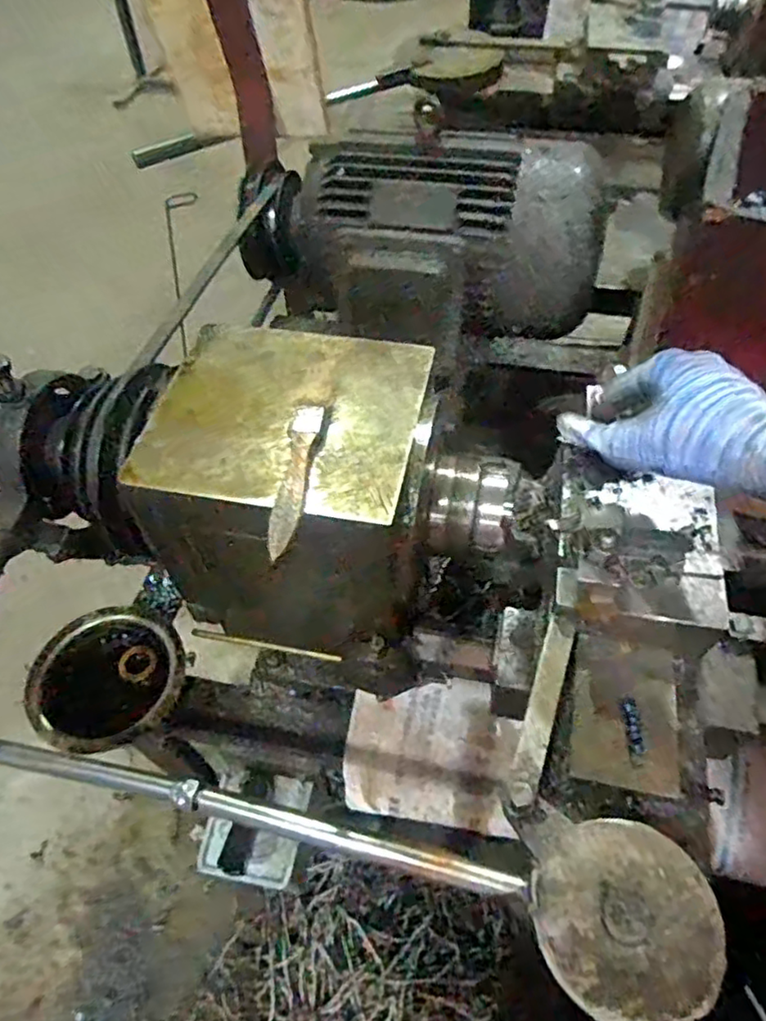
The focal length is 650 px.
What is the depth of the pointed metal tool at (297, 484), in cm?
38.0
